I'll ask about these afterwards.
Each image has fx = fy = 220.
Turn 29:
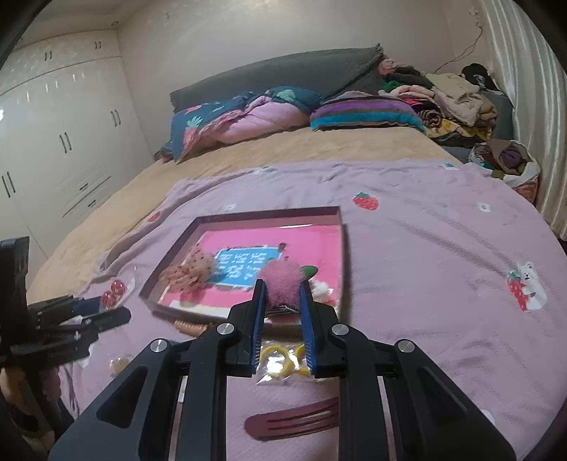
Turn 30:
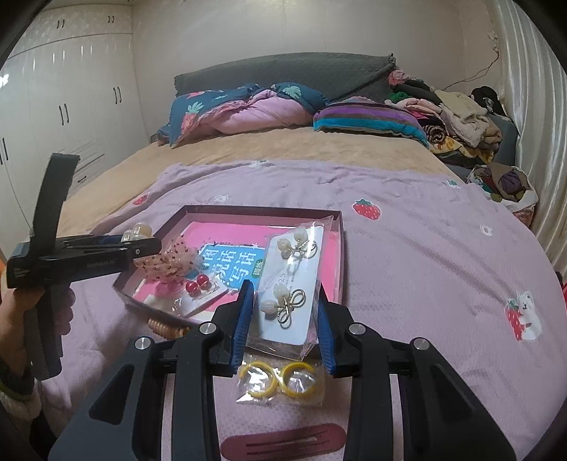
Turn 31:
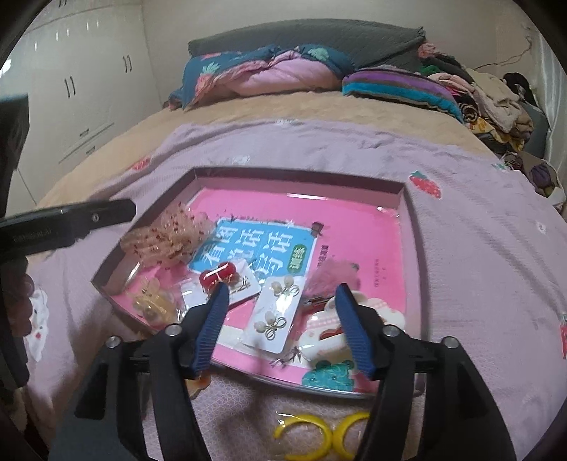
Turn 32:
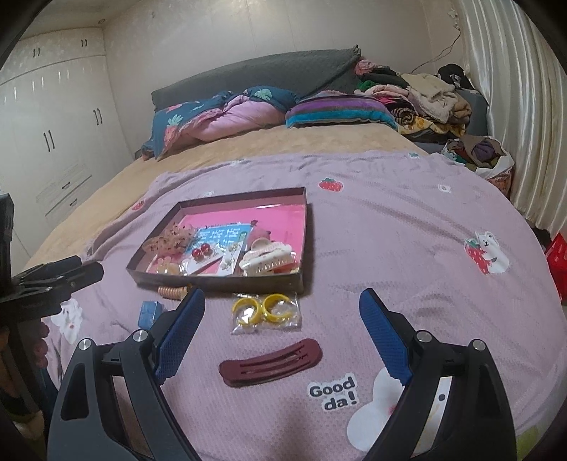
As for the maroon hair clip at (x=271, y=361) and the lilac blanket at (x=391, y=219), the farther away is the lilac blanket.
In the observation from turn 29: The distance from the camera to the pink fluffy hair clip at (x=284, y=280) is 12.4 cm.
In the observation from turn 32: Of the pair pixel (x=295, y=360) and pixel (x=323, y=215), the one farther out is pixel (x=323, y=215).
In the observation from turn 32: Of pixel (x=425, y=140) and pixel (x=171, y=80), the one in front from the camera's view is pixel (x=425, y=140).
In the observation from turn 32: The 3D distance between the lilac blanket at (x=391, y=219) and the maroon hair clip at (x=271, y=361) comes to 29.3 cm.
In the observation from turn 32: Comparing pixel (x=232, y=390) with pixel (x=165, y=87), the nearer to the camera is pixel (x=232, y=390).
